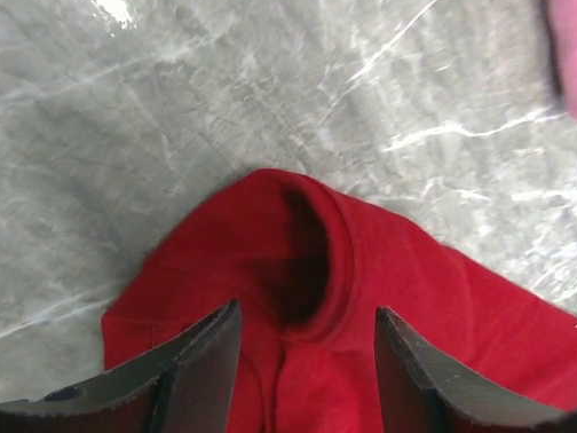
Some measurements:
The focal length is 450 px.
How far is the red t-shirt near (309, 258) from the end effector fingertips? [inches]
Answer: From the end effector fingertips to the red t-shirt it is 1.4 inches.
